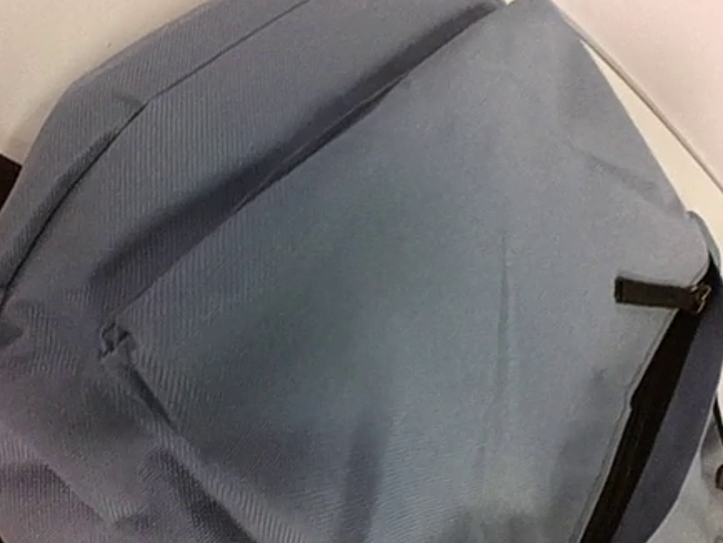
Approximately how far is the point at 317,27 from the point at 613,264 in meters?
0.14

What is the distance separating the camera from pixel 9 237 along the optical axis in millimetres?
119

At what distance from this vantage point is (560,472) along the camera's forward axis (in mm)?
174

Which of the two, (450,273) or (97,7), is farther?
(97,7)

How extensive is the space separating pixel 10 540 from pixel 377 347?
0.370 feet

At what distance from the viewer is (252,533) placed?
0.420 ft

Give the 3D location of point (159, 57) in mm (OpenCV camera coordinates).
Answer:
(-56, -59, 144)

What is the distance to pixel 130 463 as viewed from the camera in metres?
0.12

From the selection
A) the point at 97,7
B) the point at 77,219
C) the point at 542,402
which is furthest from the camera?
the point at 97,7

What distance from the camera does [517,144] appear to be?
194 mm

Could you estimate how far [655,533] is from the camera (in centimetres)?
15.8

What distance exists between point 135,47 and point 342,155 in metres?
0.07

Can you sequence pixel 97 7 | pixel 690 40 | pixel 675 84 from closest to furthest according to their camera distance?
1. pixel 97 7
2. pixel 690 40
3. pixel 675 84

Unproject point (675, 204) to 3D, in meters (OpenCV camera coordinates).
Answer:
(0.141, -0.032, 0.228)

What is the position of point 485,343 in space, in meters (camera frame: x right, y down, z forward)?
(0.038, 0.022, 0.171)

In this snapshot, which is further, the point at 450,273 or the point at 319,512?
the point at 450,273

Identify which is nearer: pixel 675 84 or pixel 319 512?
pixel 319 512

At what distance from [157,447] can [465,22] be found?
7.30 inches

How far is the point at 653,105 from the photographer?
63.1 centimetres

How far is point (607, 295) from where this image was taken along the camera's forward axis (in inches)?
8.17

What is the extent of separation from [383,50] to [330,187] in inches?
2.38

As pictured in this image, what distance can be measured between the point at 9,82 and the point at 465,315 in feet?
0.69

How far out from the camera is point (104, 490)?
12.0 cm
